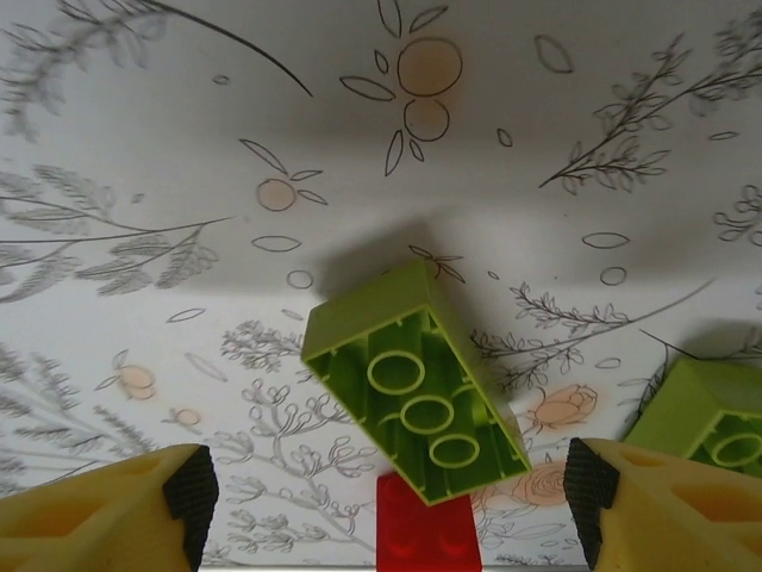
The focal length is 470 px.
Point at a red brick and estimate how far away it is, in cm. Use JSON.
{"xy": [425, 538], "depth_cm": 14.1}
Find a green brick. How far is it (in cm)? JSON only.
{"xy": [417, 380], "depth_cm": 10.7}
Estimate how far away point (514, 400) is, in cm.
14.2
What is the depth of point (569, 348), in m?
0.131
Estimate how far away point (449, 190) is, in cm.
10.5
